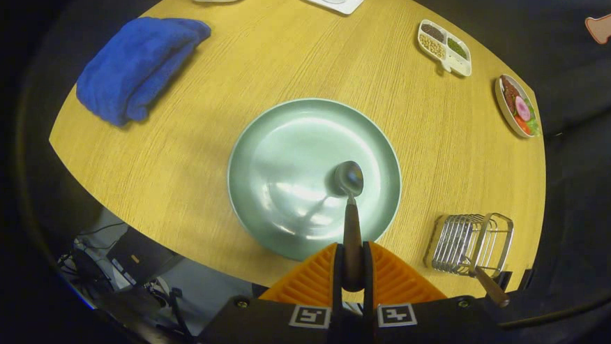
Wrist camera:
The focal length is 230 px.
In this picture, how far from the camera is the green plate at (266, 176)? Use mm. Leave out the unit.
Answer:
256
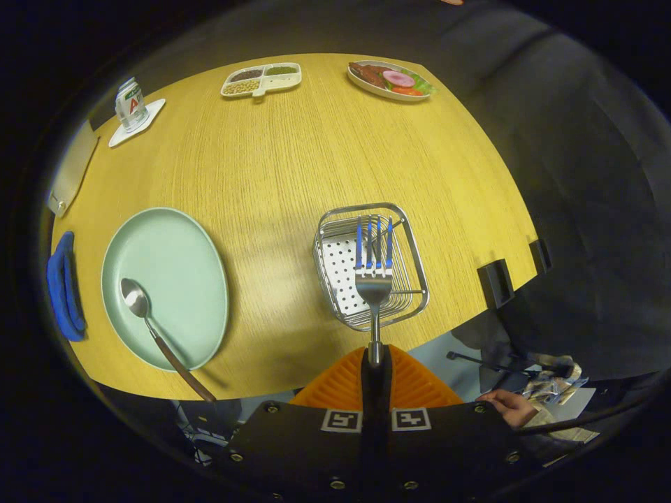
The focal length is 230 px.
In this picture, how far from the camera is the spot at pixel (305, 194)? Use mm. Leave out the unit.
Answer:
284
